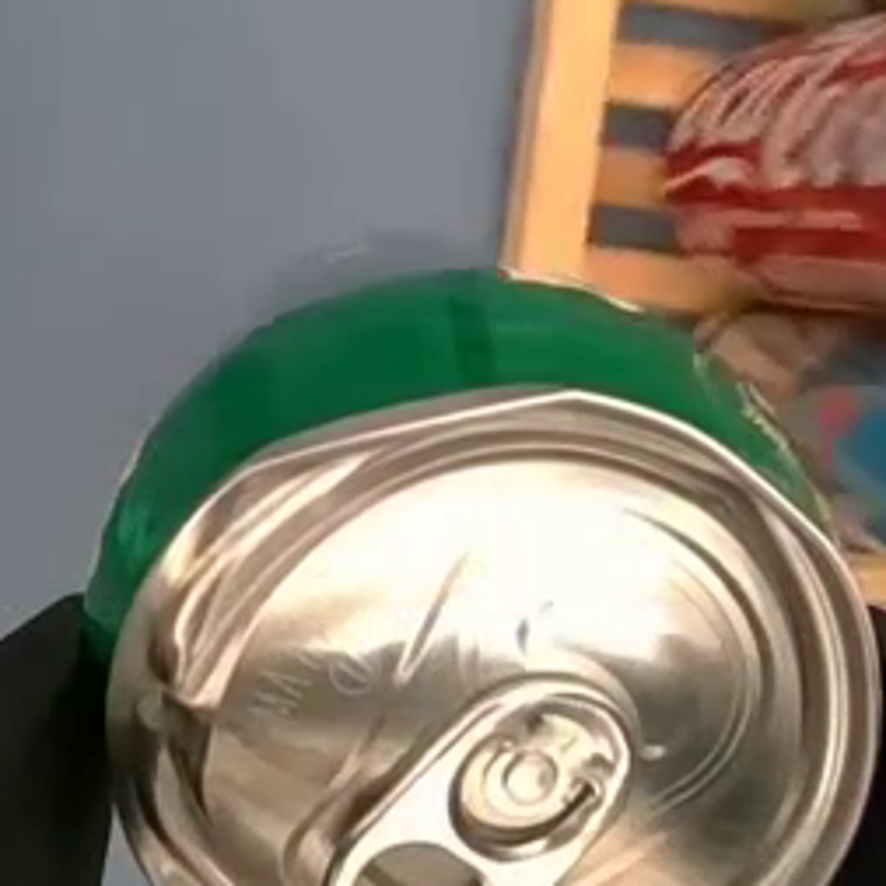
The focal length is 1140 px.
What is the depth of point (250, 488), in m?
0.076
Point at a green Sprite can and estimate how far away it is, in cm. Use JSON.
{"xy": [474, 663], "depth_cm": 7.7}
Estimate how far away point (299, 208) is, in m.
0.295
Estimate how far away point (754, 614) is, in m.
0.078
